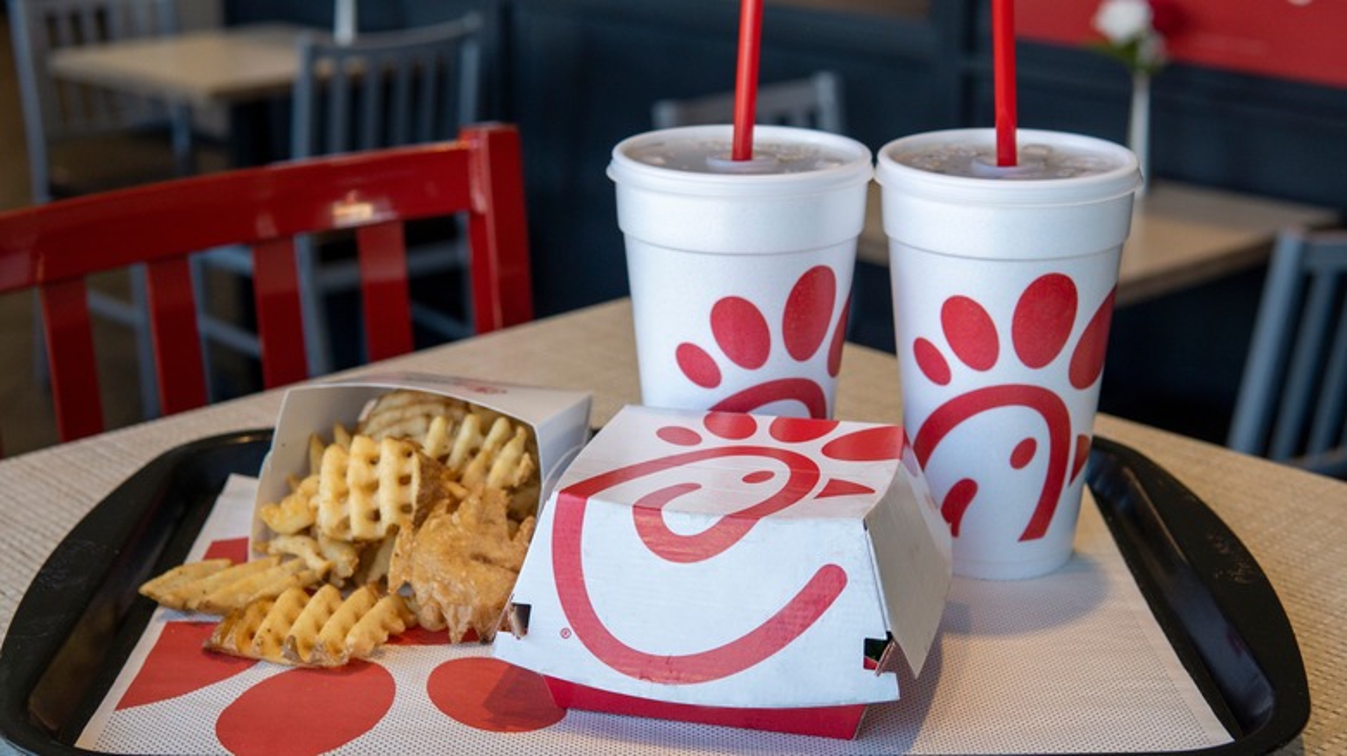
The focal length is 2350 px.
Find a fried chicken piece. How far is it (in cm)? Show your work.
Position in the image: (463, 563)
Edges: (429, 627), (501, 491)
Span in pixels = sqrt((501 - 429)**2 + (627 - 491)**2) = 154 px
True span ~ 5.5 cm
Distance = focal length * true span / span in pixels = 2350 * 5.5 / 154 = 83.9 cm
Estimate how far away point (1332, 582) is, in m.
0.920
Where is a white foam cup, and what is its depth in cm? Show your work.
Position in the image: (1005, 330)
Edges: (992, 130), (1005, 579)
Span in pixels = sqrt((1005 - 992)**2 + (579 - 130)**2) = 449 px
True span ~ 16.4 cm
Distance = focal length * true span / span in pixels = 2350 * 16.4 / 449 = 85.8 cm
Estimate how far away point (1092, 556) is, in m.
0.930
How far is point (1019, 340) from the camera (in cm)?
84.8
